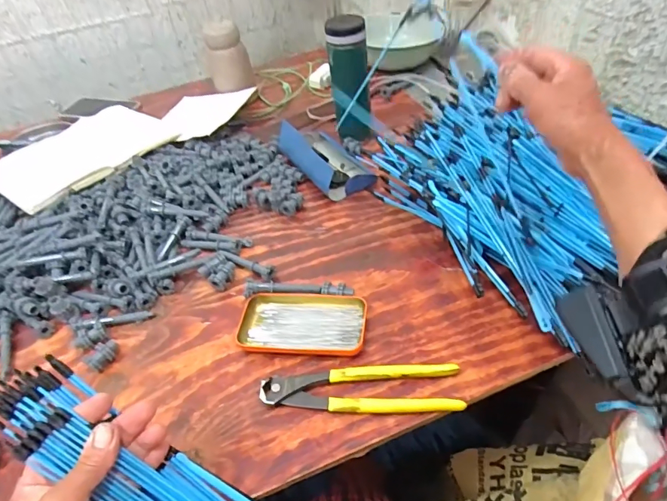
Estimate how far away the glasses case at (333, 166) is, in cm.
68.6
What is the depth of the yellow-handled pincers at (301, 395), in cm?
44.4
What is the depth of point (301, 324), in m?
0.493
